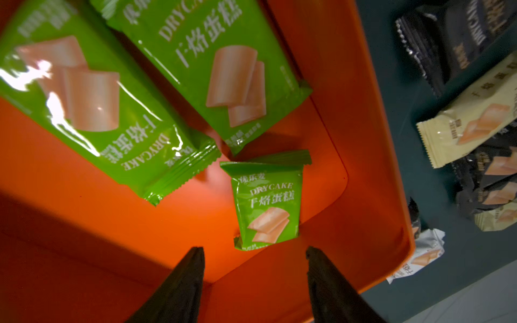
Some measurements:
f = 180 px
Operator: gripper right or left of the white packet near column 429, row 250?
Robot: left
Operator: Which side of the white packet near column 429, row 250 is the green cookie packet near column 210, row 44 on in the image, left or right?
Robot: left
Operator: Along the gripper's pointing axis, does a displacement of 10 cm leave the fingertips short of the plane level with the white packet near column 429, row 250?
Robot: no
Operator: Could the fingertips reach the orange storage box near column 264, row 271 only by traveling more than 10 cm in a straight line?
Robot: no
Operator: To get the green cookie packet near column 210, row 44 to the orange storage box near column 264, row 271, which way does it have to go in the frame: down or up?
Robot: down
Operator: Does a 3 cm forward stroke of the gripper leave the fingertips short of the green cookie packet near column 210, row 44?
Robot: no
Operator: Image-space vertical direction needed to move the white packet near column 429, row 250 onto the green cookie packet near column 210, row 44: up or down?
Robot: up
